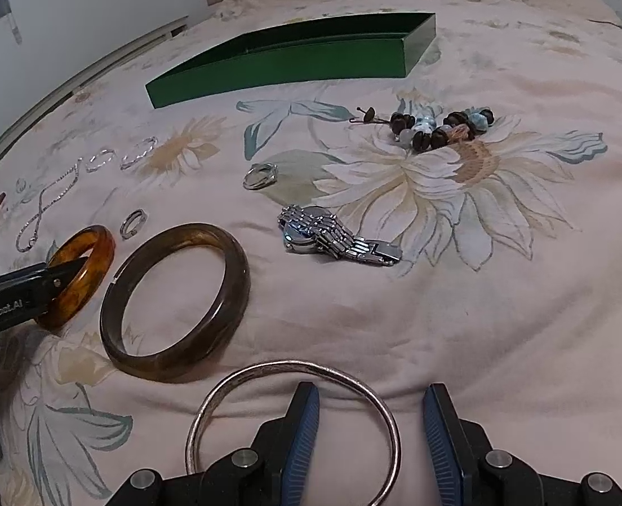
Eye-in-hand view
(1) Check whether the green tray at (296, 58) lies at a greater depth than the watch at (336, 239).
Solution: yes
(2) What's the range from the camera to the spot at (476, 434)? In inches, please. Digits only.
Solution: 2.9
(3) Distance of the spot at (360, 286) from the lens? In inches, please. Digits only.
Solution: 4.7
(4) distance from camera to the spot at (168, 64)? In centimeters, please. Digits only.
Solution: 70.3
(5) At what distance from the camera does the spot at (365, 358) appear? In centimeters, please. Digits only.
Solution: 10.2
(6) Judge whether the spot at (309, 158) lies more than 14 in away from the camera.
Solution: no
